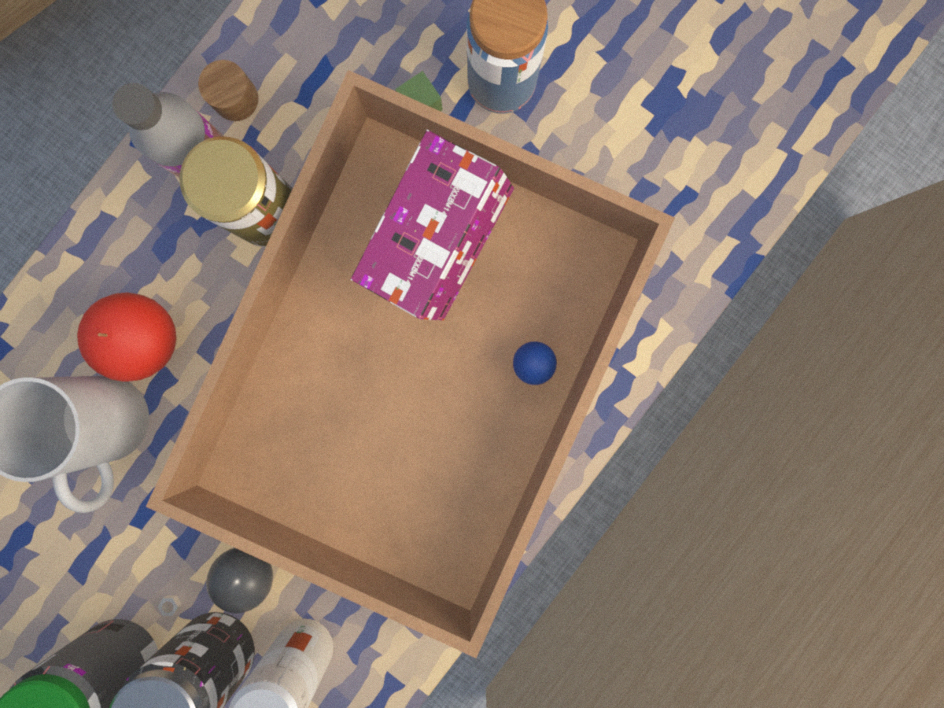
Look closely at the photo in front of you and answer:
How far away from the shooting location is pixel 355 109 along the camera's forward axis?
60.0cm

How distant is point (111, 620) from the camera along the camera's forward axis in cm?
62.8

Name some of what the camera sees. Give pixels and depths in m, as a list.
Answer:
- can (289,669): 0.534 m
- ball (238,581): 0.583 m

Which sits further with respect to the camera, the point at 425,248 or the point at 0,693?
the point at 0,693

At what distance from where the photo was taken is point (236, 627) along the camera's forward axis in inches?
24.30

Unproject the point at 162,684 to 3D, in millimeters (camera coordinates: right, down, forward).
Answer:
(-229, 244, 504)

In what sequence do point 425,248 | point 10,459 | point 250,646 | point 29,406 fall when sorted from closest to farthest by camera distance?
point 425,248 → point 10,459 → point 29,406 → point 250,646

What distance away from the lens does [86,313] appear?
581mm

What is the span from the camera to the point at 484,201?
507 mm

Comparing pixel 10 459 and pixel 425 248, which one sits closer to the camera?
pixel 425 248

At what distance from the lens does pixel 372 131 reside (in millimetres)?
642

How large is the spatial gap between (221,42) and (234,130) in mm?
84

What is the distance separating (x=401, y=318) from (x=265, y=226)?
0.147 meters

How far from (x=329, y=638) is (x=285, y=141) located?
0.465 m

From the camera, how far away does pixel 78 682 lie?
20.80 inches

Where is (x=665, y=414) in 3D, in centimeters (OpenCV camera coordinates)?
(44.2, 14.0, 156.1)

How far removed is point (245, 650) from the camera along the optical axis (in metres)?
0.607

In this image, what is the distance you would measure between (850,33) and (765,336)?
941 millimetres
